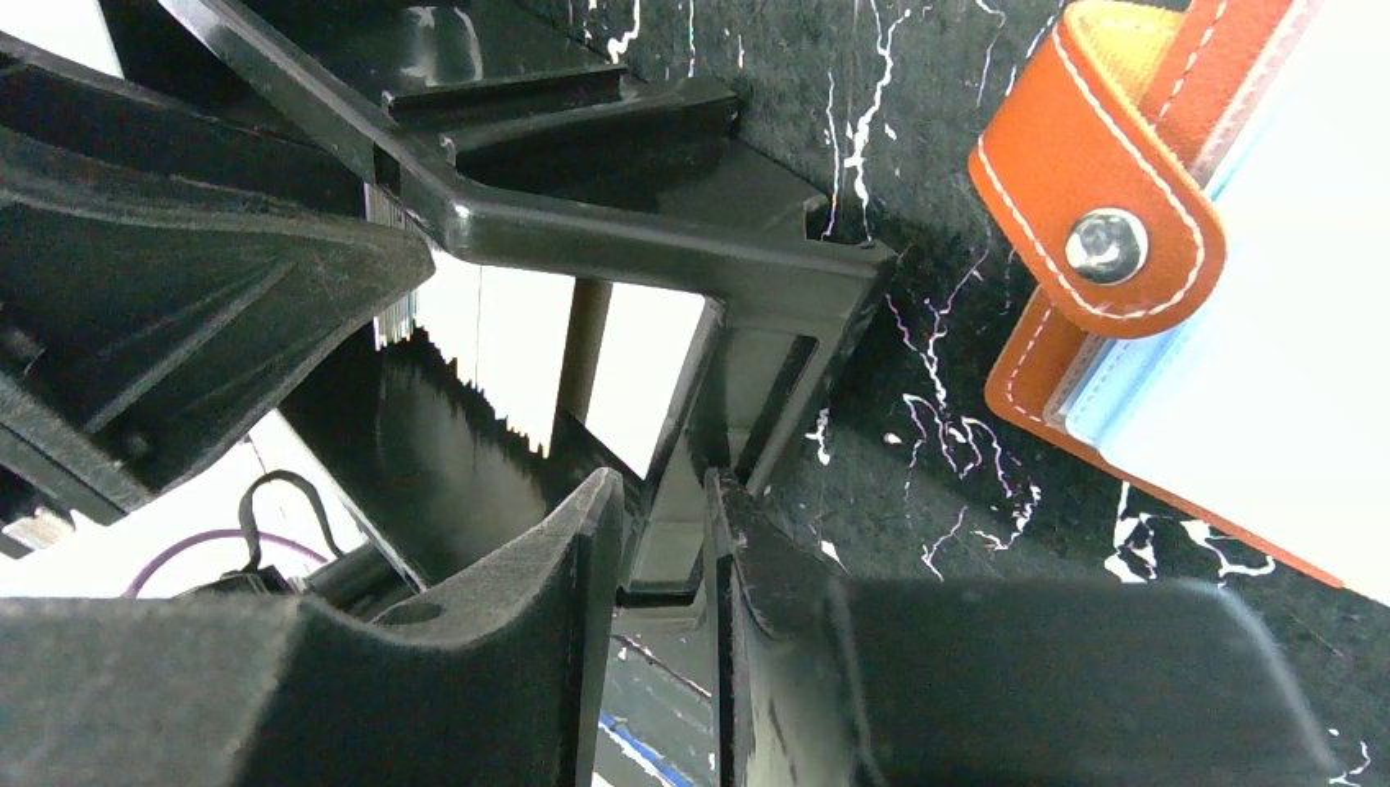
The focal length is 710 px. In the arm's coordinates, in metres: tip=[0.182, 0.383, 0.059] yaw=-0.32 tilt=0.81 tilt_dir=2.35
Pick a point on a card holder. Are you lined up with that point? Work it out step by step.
Card holder: at (1107, 138)
Where the gripper would land if lowered vertically: (658, 484)
Gap right in the picture ≈ 0.062 m
Gap up in the picture ≈ 0.075 m
Picture right, in the arm's axes = (cos(yaw), sin(yaw)) = (cos(-0.32), sin(-0.32)) = (0.949, -0.315)
Picture up, in the arm's axes = (-sin(yaw), cos(yaw)) = (0.315, 0.949)
Move = gap right × picture right + gap up × picture up = 0.062 × (0.949, -0.315) + 0.075 × (0.315, 0.949) = (0.082, 0.052) m
New position = tip + move = (0.182, 0.383) + (0.082, 0.052) = (0.264, 0.435) m
Length of the move = √(0.082² + 0.052²) = 0.097 m
Lined up (within 0.02 m)? 0.097 ≥ 0.02, so no
